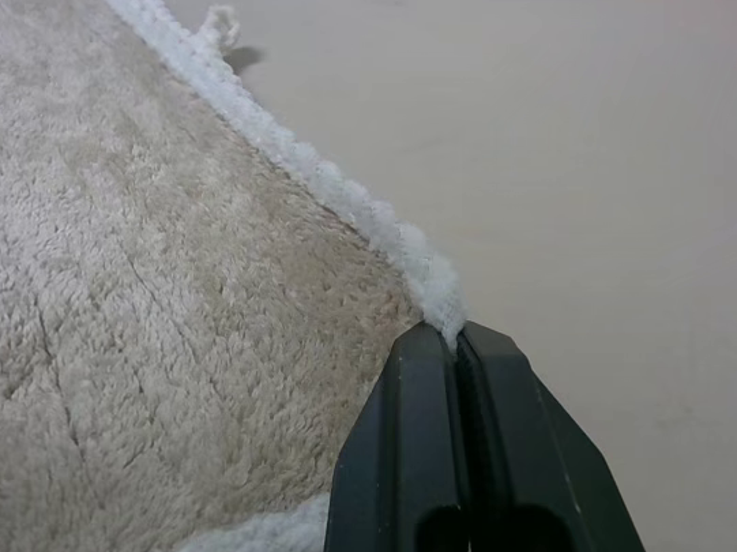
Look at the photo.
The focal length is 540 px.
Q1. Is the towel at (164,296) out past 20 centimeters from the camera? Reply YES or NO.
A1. NO

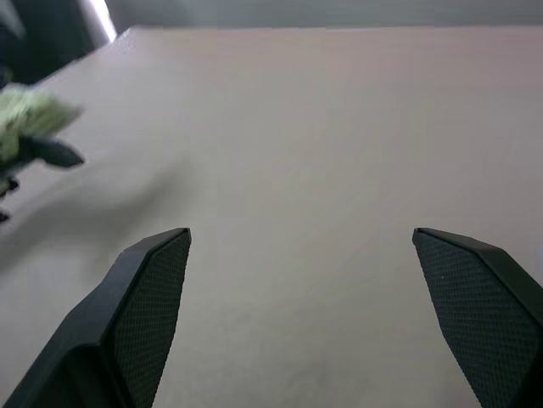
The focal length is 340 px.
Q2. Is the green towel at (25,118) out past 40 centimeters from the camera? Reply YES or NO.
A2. YES

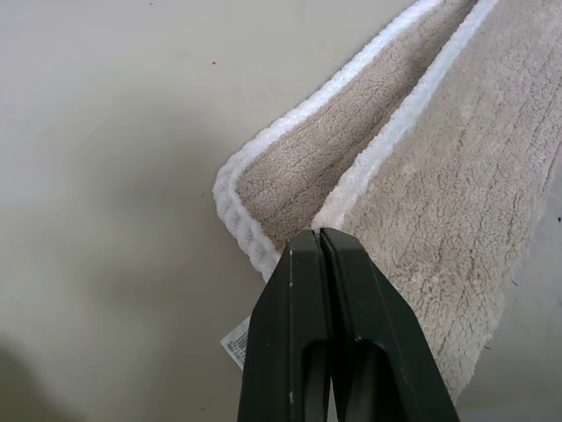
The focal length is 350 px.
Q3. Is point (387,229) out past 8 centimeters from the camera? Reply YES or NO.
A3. YES

